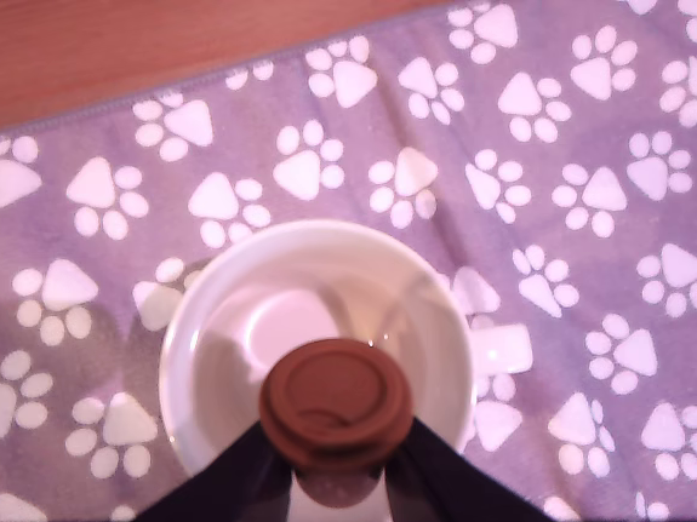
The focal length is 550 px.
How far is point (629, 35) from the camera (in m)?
0.248
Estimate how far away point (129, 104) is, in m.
0.223
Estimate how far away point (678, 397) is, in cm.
23.0
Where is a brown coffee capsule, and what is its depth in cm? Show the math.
Position in the image: (337, 412)
Edges: (297, 348), (380, 471)
Size in pixels = sqrt((380 - 297)^2 + (471 - 348)^2) = 148 px
Actual size ≈ 2.7 cm
Distance from the camera = focal length * actual size / size in pixels = 550 * 2.7 / 148 = 10.0 cm
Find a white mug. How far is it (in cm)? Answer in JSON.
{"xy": [355, 290], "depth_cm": 17.1}
